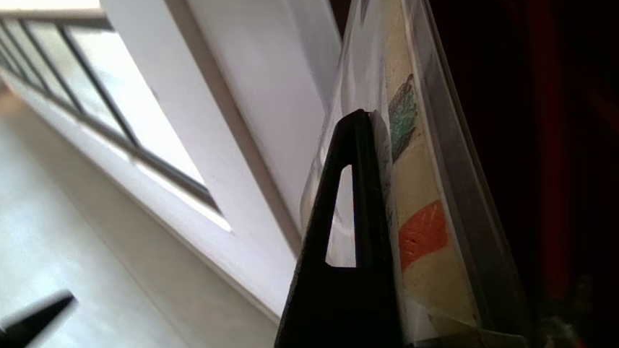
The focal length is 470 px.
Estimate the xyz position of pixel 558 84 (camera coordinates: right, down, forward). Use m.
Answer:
(0.148, -0.053, 0.265)

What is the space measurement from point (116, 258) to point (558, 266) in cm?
260.5

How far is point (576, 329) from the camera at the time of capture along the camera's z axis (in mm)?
351

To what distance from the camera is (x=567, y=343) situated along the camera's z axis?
34.7cm

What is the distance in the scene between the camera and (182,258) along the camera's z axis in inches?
95.25

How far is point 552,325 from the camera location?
355 mm

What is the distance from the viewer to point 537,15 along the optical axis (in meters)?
0.245

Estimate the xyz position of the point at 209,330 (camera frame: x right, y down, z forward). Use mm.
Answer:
(-408, 644, 2003)

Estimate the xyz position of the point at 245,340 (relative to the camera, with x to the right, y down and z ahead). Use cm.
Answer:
(-24.7, 65.0, 189.3)

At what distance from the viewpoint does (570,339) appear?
34.7 centimetres

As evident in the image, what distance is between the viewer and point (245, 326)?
6.383 feet

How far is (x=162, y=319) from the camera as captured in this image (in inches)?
84.97

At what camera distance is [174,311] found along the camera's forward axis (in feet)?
7.116
